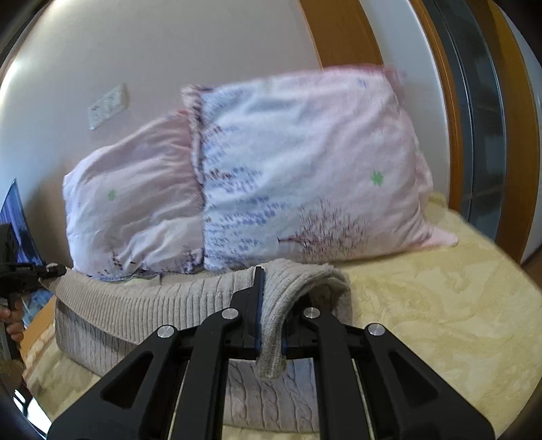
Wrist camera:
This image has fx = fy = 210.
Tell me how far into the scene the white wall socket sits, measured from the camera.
0.399 metres
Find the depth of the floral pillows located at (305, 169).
0.297 metres
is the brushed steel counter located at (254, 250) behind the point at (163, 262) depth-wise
can't see any brushed steel counter
